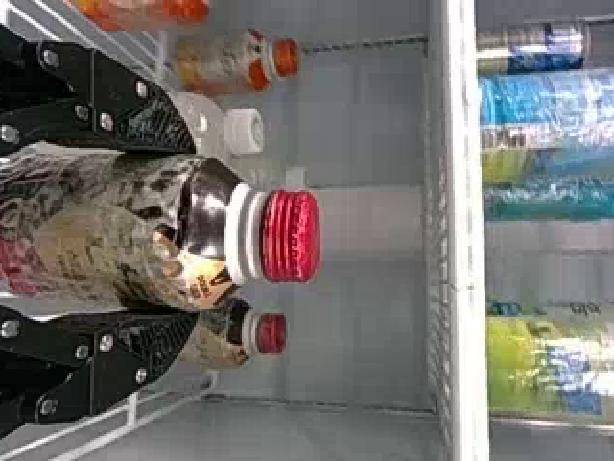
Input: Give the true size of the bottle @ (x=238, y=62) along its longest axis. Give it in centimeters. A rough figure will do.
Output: 13 centimeters
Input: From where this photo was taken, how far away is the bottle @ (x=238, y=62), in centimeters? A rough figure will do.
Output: 43 centimeters
